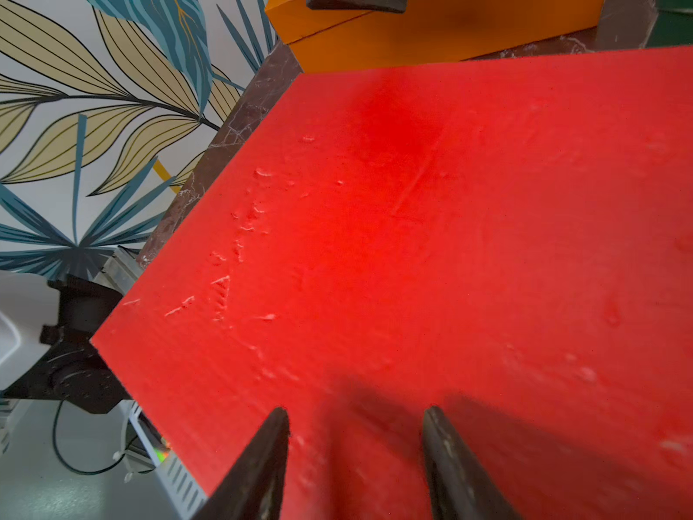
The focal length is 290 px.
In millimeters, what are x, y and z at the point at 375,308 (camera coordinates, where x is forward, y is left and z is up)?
(130, -13, -20)

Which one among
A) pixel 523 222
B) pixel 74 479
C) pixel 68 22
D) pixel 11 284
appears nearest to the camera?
pixel 523 222

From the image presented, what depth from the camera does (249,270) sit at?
0.170 metres

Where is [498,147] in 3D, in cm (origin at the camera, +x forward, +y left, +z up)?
(14.6, -7.8, 5.4)

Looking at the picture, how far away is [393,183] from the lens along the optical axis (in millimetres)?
162

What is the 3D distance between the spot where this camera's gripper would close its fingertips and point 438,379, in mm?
34

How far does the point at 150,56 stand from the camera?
1.601ft

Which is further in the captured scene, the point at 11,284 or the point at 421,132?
the point at 11,284

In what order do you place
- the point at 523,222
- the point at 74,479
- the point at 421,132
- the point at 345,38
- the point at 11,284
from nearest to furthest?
the point at 523,222
the point at 421,132
the point at 11,284
the point at 345,38
the point at 74,479

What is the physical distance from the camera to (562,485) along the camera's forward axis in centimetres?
8.5

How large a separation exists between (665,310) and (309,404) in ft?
0.423

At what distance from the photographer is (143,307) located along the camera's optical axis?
18.9 cm

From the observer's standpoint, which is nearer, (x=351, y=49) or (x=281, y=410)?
(x=281, y=410)

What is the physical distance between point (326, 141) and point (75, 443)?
494mm

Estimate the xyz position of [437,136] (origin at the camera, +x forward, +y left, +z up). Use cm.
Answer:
(16.6, -5.2, 6.6)

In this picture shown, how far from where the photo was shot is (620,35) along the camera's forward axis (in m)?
0.265

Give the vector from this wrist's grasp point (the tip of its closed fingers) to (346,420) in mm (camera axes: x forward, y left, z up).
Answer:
(16, 3, -7)

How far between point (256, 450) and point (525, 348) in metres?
0.093

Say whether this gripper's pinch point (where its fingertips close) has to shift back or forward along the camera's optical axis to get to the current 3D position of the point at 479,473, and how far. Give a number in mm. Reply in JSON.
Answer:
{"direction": "back", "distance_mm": 29}

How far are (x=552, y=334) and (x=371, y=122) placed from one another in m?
0.156

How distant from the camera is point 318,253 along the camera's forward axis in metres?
0.157

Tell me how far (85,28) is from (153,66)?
0.088 meters

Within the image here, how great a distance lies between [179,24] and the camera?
1.644 feet

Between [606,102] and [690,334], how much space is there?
10.3 cm

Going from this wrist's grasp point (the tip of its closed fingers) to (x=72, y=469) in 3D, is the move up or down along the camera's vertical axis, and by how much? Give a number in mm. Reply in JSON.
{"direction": "down", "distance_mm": 195}

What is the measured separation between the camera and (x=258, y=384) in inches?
5.23

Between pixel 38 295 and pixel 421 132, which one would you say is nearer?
pixel 421 132
